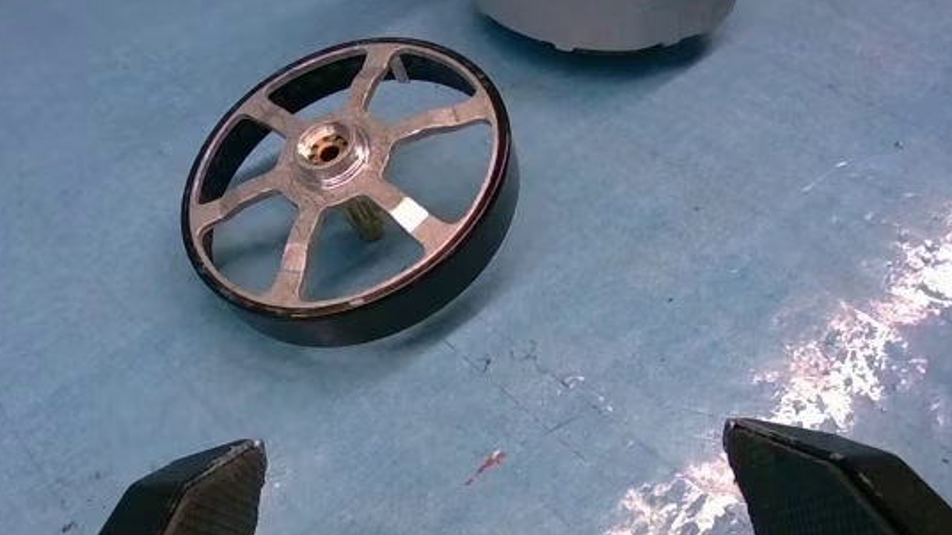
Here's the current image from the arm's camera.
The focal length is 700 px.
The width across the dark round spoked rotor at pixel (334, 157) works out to 7.5 centimeters.
